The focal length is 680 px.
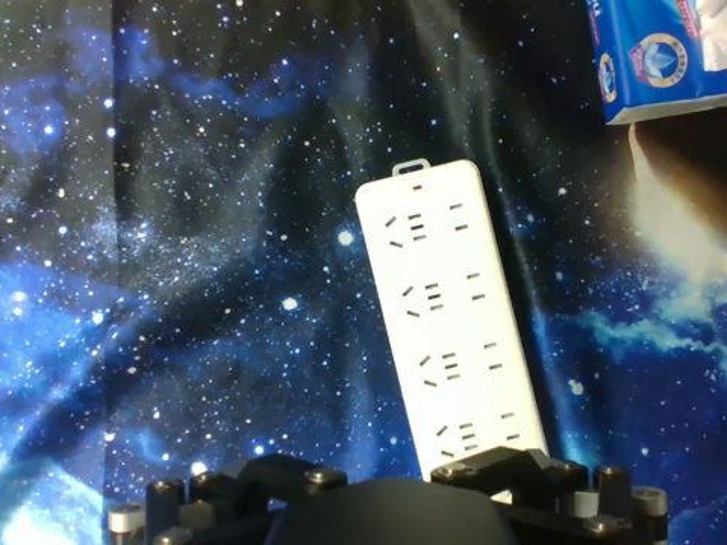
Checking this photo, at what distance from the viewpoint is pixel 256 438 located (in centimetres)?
42.6

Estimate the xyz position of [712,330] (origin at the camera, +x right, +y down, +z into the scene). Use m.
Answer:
(0.216, 0.036, 0.414)

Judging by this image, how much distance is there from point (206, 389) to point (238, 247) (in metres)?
0.09

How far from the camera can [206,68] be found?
16.66 inches

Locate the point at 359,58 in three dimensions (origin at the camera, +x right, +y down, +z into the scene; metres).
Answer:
(-0.002, -0.131, 0.420)

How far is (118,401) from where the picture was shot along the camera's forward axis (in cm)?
42.7

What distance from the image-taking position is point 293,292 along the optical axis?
1.390ft

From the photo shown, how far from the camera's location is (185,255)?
1.392ft

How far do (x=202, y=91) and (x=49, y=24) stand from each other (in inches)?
3.93

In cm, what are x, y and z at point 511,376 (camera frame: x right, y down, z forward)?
(8.6, 6.0, 39.4)

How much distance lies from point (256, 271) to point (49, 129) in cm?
15.2

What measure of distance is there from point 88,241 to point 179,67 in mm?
119

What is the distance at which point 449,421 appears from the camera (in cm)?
39.5

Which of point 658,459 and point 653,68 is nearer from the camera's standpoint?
point 653,68

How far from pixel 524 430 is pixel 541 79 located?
0.697ft

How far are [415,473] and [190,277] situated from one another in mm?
183

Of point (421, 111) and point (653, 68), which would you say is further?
point (421, 111)

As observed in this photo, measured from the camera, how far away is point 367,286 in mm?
423

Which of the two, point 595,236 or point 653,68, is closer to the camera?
point 653,68

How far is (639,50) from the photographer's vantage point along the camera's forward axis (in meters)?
0.37

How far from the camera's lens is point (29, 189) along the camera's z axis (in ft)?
1.40
